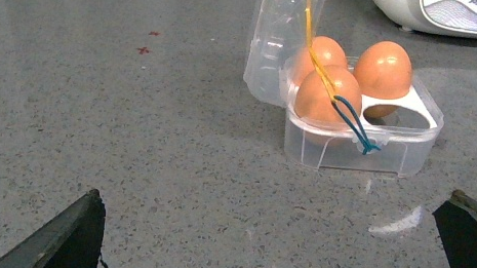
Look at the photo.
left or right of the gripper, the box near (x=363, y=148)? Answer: Looks like right.
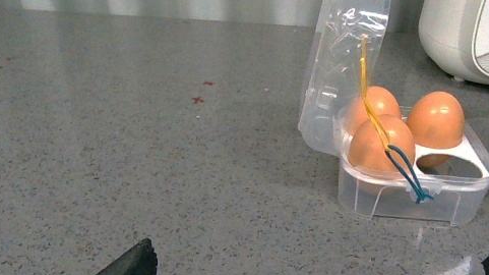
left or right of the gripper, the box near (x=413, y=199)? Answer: Looks like right.
